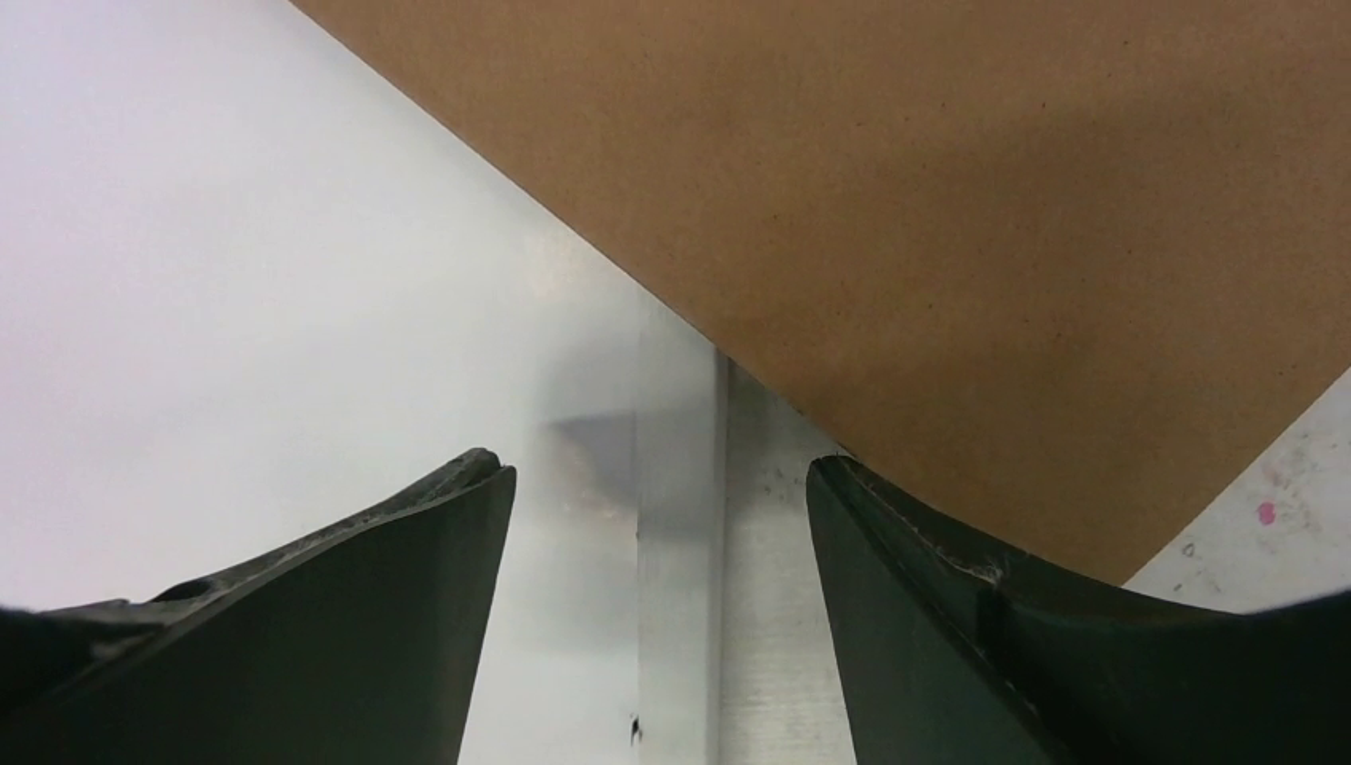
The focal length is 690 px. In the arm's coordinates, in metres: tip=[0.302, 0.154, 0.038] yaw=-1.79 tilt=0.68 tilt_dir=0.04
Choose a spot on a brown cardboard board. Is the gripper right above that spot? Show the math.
Brown cardboard board: at (982, 207)
Going straight down, the gripper lands at: (674, 438)
Gap right in the image ≈ 0.066 m
Gap up in the image ≈ 0.055 m
Image right, in the arm's axes = (cos(yaw), sin(yaw)) = (cos(-1.79), sin(-1.79)) = (-0.217, -0.976)
Image up, in the arm's axes = (-sin(yaw), cos(yaw)) = (0.976, -0.217)
Move = gap right × image right + gap up × image up = 0.066 × (-0.217, -0.976) + 0.055 × (0.976, -0.217) = (0.039, -0.076) m
New position = tip + move = (0.302, 0.154) + (0.039, -0.076) = (0.341, 0.078) m
Length of the move = √(0.039² + (-0.076)²) = 0.085 m
Lined up (within 0.02 m)? 0.085 ≥ 0.02, so no
